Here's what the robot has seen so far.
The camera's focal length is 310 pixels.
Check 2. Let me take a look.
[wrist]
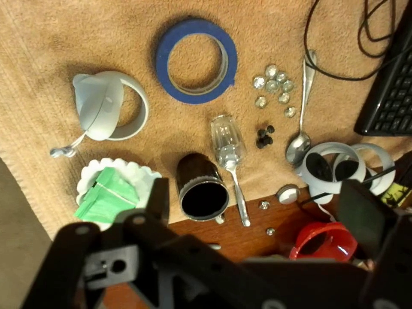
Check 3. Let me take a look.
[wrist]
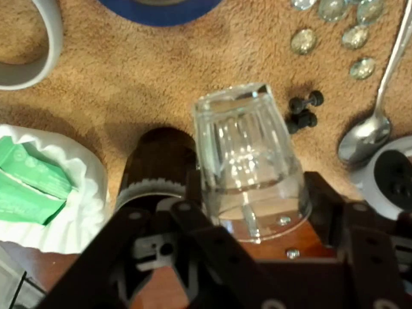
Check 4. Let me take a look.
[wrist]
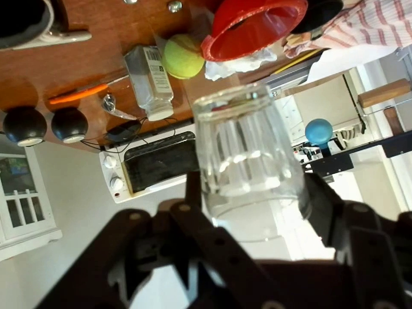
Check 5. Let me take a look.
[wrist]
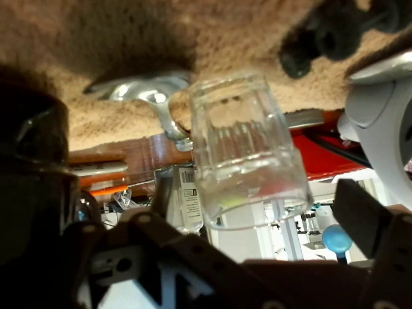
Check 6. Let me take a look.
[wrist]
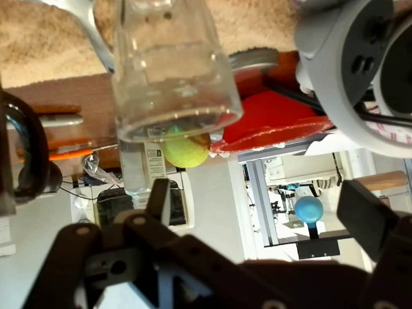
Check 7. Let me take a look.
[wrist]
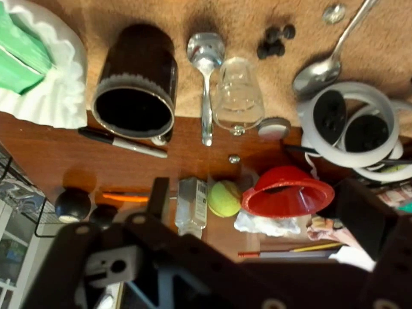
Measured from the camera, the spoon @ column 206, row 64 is 0.326 m away.
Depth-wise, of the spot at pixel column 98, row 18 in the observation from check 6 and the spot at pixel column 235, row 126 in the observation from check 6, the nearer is the spot at pixel column 98, row 18 in the observation from check 6.
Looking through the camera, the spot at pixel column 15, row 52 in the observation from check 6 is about 0.158 m away.
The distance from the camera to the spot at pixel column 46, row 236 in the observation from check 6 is 2.133 m.
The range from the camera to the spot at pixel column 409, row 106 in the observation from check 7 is 0.360 m.
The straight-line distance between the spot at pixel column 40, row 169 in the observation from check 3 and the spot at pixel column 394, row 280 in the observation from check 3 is 0.275 m.
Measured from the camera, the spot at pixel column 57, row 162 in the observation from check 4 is 2.348 m away.
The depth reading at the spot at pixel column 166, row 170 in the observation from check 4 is 1.084 m.
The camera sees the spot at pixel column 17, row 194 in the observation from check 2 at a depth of 1.338 m.
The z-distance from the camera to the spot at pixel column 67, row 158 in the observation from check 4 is 2.347 m.
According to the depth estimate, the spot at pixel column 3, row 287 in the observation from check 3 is 1.721 m from the camera.
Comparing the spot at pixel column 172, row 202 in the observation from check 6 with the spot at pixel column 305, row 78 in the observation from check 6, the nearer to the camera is the spot at pixel column 305, row 78 in the observation from check 6.
